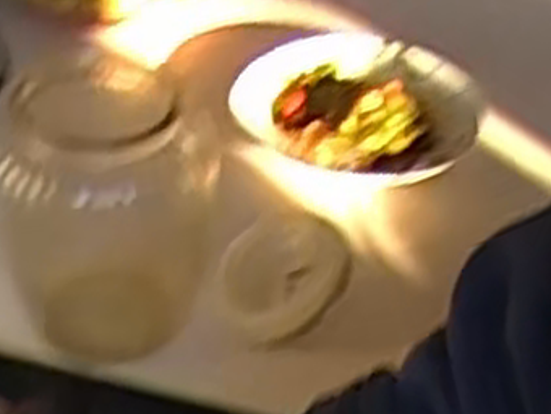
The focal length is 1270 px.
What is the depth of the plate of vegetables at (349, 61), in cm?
105.9
